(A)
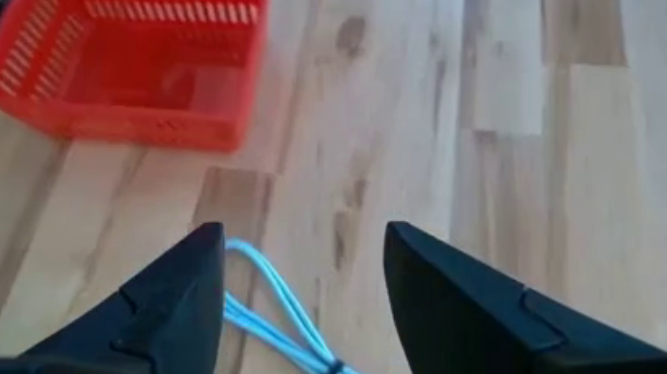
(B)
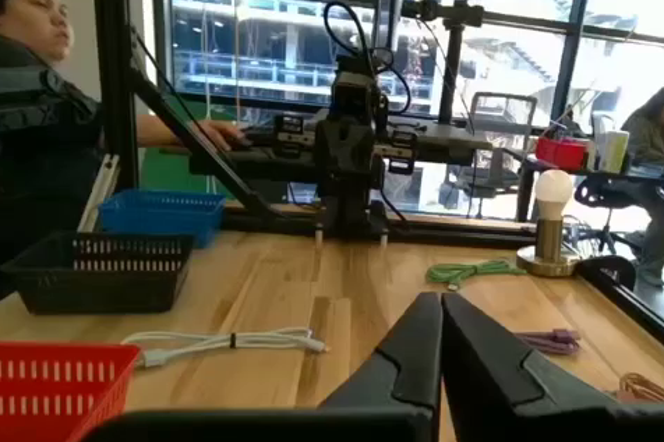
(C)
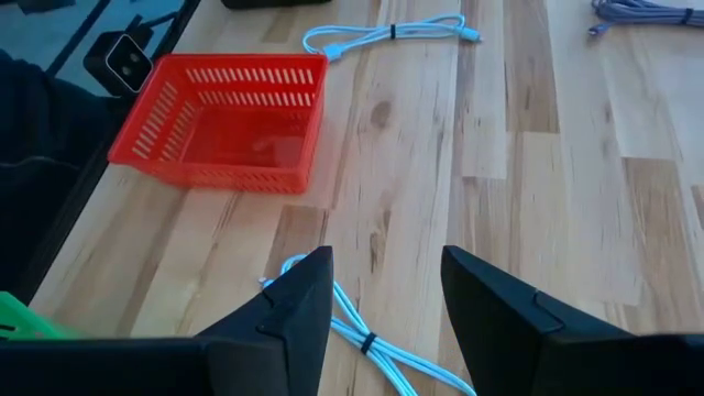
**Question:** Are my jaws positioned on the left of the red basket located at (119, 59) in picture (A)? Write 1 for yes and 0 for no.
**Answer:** 0

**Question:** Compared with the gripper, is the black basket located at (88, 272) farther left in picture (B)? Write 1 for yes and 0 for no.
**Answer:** 1

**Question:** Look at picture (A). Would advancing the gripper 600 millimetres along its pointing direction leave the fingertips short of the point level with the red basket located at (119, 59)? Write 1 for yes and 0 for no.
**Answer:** 0

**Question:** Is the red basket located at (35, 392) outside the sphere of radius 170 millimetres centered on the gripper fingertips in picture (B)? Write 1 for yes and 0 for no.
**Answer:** 1

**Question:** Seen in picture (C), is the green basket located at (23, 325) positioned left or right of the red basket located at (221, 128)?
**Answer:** Left

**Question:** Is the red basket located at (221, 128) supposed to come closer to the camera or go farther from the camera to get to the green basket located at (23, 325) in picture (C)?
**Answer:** Closer

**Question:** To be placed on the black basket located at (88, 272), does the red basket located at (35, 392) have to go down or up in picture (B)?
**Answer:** Up

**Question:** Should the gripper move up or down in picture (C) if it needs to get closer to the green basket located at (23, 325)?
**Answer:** Down

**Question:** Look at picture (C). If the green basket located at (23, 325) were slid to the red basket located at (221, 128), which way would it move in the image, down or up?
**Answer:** Up

